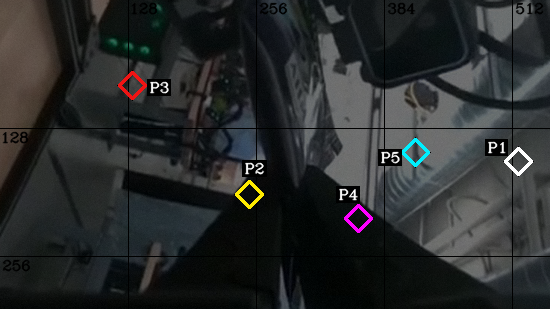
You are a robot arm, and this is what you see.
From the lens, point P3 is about 362.5 cm away.
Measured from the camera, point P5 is 399.4 cm away.
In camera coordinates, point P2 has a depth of 8.5 cm.
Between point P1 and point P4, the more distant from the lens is point P1.
